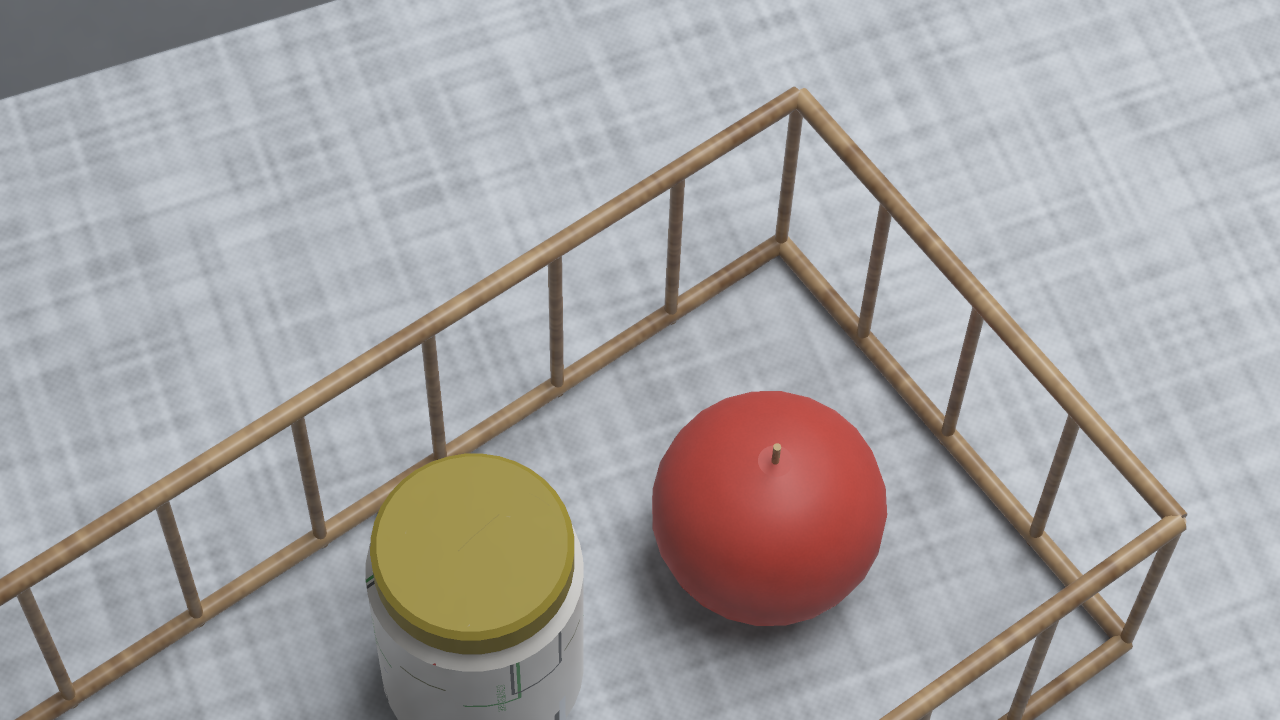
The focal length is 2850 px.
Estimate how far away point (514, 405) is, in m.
0.977
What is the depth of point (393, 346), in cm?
88.0
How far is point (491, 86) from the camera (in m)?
1.047
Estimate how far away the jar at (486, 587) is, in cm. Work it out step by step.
Real size ~ 6.5 cm
Opposite edges: (366, 587), (582, 587)
Size in pixels = 582 - 366 = 216 px
Distance = focal length * real size / size in pixels = 2850 * 6.5 / 216 = 85.8 cm
